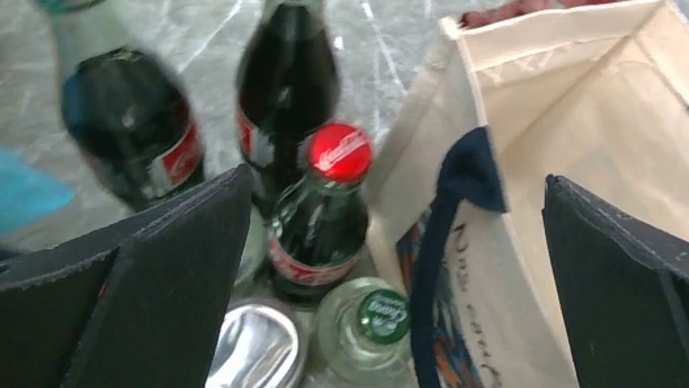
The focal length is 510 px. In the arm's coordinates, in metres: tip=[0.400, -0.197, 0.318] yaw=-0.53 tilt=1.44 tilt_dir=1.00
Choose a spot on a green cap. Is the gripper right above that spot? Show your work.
Green cap: at (383, 312)
Spot straight below the gripper: (322, 309)
Gap right in the picture ≈ 0.024 m
Gap up in the picture ≈ -0.010 m
Picture right, in the arm's axes = (cos(yaw), sin(yaw)) = (cos(-0.53), sin(-0.53)) = (0.863, -0.506)
Picture up, in the arm's axes = (-sin(yaw), cos(yaw)) = (0.506, 0.863)
Move = gap right · picture right + gap up · picture up = 0.024 · (0.863, -0.506) + (-0.010) · (0.506, 0.863) = (0.016, -0.021) m
Target = tip + move = (0.400, -0.197) + (0.016, -0.021) = (0.416, -0.218) m
Distance to move = √(0.016² + (-0.021)²) = 0.026 m
Lined up (within 0.02 m)? 0.026 ≥ 0.02, so no
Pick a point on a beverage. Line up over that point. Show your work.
Beverage: at (286, 79)
Spot straight below the gripper: (322, 309)
Gap right in the picture ≈ -0.040 m
Gap up in the picture ≈ 0.090 m
Picture right, in the arm's axes = (cos(yaw), sin(yaw)) = (cos(-0.53), sin(-0.53)) = (0.863, -0.506)
Picture up, in the arm's axes = (-sin(yaw), cos(yaw)) = (0.506, 0.863)
Move = gap right · picture right + gap up · picture up = -0.040 · (0.863, -0.506) + 0.090 · (0.506, 0.863) = (0.011, 0.098) m
Target = tip + move = (0.400, -0.197) + (0.011, 0.098) = (0.411, -0.099) m
Distance to move = √(0.011² + 0.098²) = 0.099 m
Lined up before moving (within 0.02 m)? 0.099 ≥ 0.02, so no
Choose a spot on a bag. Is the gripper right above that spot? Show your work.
Bag: at (612, 98)
Spot straight below the gripper: (322, 309)
Gap right in the picture ≈ 0.165 m
Gap up in the picture ≈ 0.126 m
Picture right, in the arm's axes = (cos(yaw), sin(yaw)) = (cos(-0.53), sin(-0.53)) = (0.863, -0.506)
Picture up, in the arm's axes = (-sin(yaw), cos(yaw)) = (0.506, 0.863)
Move = gap right · picture right + gap up · picture up = 0.165 · (0.863, -0.506) + 0.126 · (0.506, 0.863) = (0.206, 0.025) m
Target = tip + move = (0.400, -0.197) + (0.206, 0.025) = (0.606, -0.172) m
Distance to move = √(0.206² + 0.025²) = 0.208 m
Lined up (within 0.02 m)? 0.208 ≥ 0.02, so no
